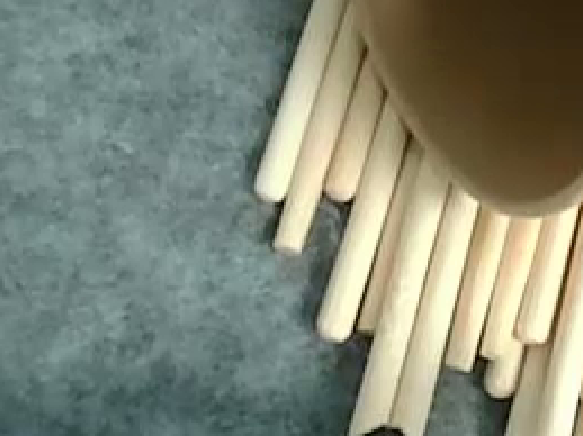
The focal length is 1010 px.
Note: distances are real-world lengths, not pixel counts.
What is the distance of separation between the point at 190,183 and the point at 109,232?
1.5 cm

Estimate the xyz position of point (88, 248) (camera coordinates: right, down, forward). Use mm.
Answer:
(-32, 5, 169)

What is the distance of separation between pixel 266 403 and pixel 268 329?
12mm

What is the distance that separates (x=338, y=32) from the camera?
0.181 meters

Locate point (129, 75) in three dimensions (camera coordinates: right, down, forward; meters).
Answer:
(-0.027, -0.024, 0.181)

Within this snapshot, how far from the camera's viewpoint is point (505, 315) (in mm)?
162

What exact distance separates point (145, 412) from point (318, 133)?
0.053 m

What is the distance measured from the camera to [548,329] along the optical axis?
16.1 cm

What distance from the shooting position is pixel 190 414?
0.161 meters

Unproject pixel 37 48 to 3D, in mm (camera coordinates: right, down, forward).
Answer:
(-41, -28, 181)

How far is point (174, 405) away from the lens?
161mm

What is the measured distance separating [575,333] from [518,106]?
0.038 meters

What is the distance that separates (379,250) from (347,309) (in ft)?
0.039

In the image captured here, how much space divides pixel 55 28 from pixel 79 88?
0.039 ft

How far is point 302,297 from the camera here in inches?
6.64

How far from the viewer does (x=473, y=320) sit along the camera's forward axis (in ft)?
0.528

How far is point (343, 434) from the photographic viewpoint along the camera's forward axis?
161mm

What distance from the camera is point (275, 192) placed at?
0.560 feet
